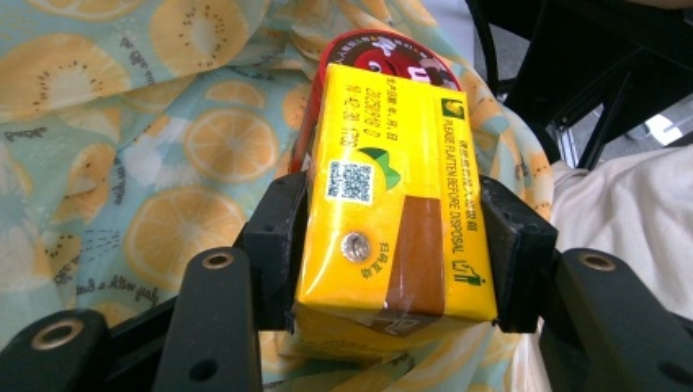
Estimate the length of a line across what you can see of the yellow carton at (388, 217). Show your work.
Real size ≈ 4.1 cm
Edge pixels: (311, 208), (485, 229)
Size in pixels = √((485 - 311)² + (229 - 208)²) = 175 px
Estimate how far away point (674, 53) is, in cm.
31.5
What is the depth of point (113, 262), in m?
0.153
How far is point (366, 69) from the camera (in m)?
0.143
